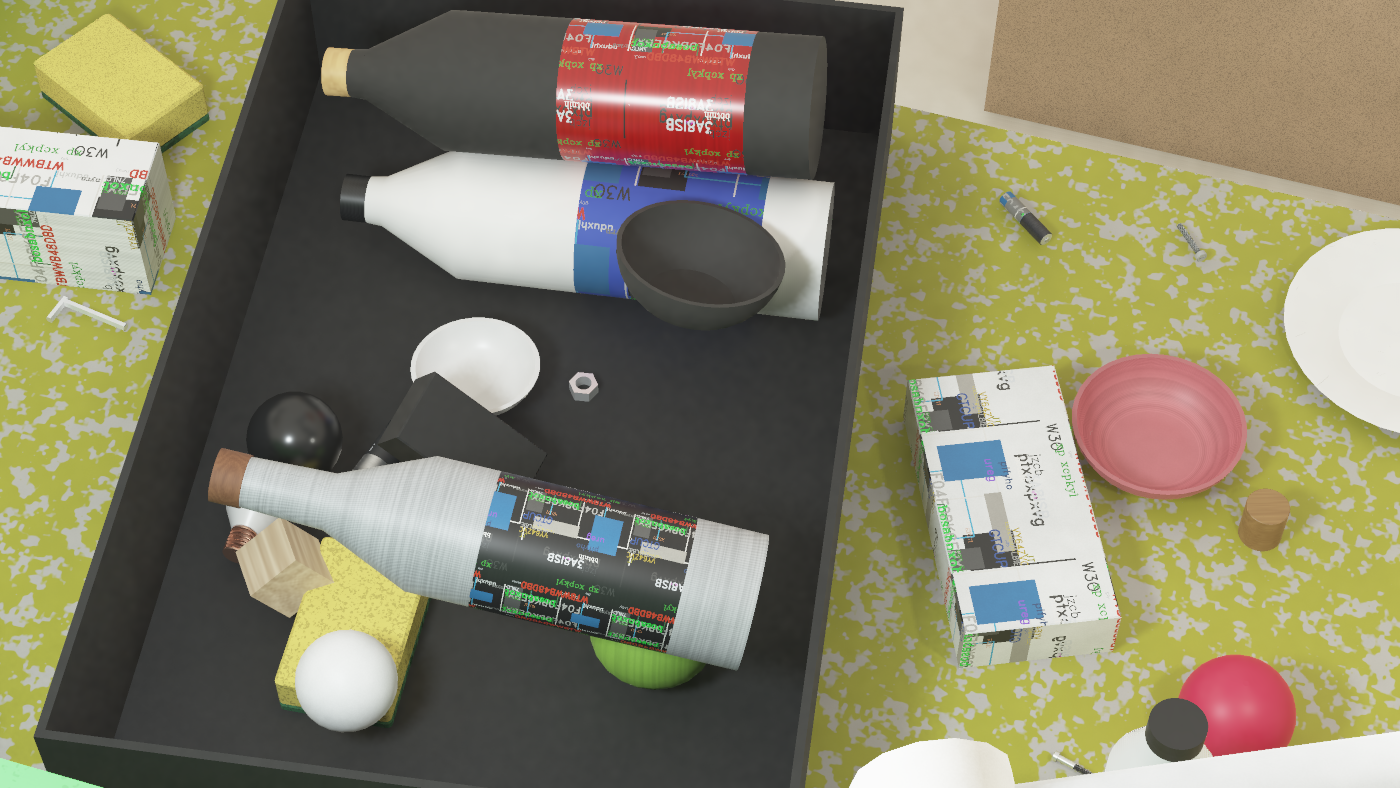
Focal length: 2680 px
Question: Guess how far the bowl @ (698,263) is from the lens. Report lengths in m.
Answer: Seen from the camera, the bowl @ (698,263) lies at a depth of 1.66 m.

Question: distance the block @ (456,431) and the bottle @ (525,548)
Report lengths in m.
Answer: The 3D distance between the block @ (456,431) and the bottle @ (525,548) comes to 0.18 m.

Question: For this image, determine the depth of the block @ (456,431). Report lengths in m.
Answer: Along the camera's viewing axis, the block @ (456,431) is 1.59 m out.

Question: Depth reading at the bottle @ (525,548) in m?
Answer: Seen from the camera, the bottle @ (525,548) lies at a depth of 1.42 m.

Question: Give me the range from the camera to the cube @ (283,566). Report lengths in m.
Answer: In camera coordinates, the cube @ (283,566) has a depth of 1.54 m.

